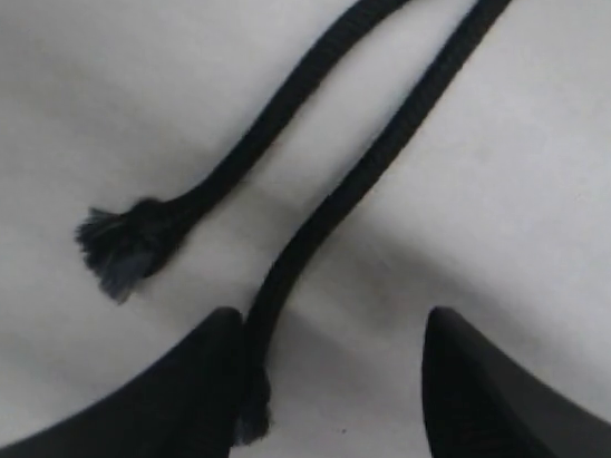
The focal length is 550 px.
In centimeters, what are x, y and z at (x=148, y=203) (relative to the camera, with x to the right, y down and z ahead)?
(-3.9, -0.6, 13.8)

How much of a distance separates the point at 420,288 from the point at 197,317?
0.059 metres

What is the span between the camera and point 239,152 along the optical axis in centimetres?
13.2

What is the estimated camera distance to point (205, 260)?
0.143 m

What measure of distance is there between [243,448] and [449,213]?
8.4cm

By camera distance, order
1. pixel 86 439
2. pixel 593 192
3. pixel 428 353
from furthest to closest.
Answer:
pixel 593 192
pixel 428 353
pixel 86 439

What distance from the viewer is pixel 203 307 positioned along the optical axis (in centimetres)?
14.6

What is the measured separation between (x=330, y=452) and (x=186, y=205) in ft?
0.253

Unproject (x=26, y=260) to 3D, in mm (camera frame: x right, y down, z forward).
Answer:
(-73, 8, 146)

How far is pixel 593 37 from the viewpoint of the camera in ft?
0.421

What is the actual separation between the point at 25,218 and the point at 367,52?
97 mm

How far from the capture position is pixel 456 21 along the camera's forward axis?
0.427ft

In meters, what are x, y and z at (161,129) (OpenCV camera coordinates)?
(-0.036, -0.025, 0.139)

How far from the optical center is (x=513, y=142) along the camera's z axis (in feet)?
0.438

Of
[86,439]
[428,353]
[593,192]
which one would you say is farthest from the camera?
[593,192]

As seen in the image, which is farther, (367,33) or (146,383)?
(367,33)

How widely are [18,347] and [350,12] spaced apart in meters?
0.122

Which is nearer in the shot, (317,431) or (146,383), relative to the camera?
(146,383)

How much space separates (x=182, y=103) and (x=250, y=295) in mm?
52

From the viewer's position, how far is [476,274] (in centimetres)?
14.0

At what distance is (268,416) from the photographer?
0.150 meters

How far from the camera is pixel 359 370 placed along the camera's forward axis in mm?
146
